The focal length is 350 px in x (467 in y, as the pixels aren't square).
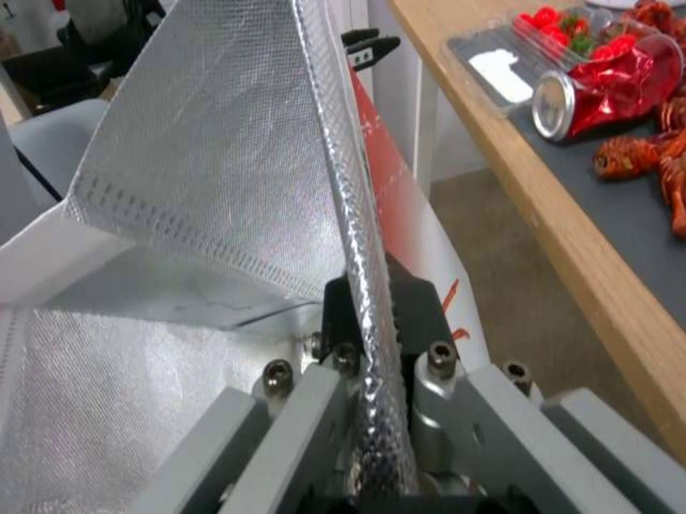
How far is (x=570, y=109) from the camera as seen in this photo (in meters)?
0.33

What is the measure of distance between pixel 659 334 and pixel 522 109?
0.25 meters

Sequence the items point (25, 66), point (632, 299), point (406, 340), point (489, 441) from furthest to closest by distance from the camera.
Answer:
point (25, 66) → point (632, 299) → point (406, 340) → point (489, 441)

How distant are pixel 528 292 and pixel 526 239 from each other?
203mm

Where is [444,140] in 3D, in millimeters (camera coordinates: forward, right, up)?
(1479, 430, 372)

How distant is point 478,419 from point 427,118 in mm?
919

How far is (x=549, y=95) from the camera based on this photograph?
1.133 ft

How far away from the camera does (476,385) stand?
8.0 cm

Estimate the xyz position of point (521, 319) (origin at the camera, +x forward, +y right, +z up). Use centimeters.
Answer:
(109.4, 56.1, -15.0)

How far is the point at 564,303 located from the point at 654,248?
972mm

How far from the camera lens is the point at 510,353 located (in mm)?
1035

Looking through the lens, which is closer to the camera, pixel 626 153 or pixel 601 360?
pixel 626 153

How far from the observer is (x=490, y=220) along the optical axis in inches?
54.18

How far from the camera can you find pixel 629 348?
0.710 feet

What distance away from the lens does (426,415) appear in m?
0.09

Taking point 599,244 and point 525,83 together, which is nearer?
point 599,244

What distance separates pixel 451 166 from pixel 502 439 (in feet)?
5.17

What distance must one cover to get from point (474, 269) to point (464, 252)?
2.83 inches

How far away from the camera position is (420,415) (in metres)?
0.10

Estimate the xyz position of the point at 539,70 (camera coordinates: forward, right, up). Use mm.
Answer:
(443, 251, 180)

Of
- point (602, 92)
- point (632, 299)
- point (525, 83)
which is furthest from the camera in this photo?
point (525, 83)

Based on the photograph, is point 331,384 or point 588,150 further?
point 588,150

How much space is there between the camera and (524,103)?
40.5 centimetres
